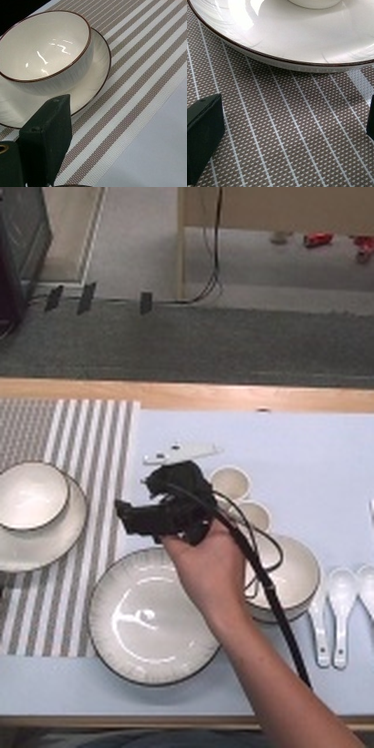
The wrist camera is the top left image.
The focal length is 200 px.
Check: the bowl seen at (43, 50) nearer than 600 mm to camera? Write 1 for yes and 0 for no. 1
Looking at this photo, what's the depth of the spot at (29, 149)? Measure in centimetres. Depth: 7.1 cm.
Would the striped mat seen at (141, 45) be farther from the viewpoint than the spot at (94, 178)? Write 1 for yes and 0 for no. 1
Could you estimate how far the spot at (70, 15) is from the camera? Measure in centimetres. 26.0 cm.
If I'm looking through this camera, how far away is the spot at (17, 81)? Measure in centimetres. That's 20.9 cm.
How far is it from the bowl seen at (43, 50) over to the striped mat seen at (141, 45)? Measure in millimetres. approx 144 mm
